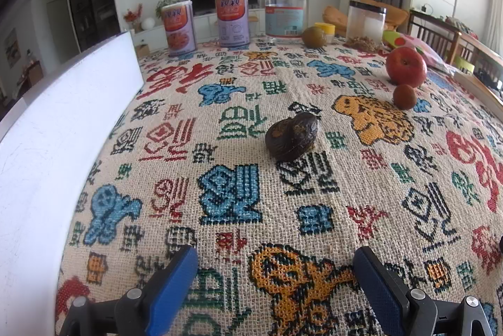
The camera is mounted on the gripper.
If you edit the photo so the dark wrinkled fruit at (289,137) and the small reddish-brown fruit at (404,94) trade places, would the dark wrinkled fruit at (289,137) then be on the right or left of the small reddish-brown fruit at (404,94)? right
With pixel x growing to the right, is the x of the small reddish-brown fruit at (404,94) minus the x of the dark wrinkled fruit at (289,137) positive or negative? positive
